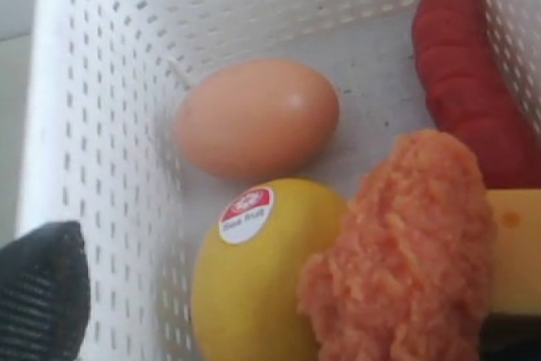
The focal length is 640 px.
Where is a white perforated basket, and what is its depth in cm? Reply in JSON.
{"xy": [112, 78], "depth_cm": 21.0}
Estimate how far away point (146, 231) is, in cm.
20.1
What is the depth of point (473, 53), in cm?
22.4
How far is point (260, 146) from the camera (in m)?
0.22
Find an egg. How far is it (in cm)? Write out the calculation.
Pixel: (258, 116)
Opposite edges: (175, 137), (338, 105)
Size in the image = √((338 − 175)² + (137 − 105)²) = 166 px
Physical size ≈ 5.8 cm
Distance from the camera = focal length × physical size ÷ size in the image = 640 × 5.8 ÷ 166 = 22.4 cm
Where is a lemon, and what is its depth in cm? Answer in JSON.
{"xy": [258, 299], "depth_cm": 16.0}
